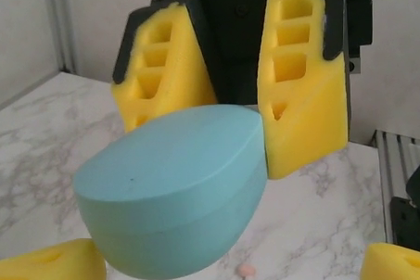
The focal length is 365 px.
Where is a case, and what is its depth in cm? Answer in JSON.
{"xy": [171, 192], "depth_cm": 7.2}
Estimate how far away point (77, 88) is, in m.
0.781
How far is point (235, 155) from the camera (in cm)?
8.2
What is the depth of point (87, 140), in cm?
63.9
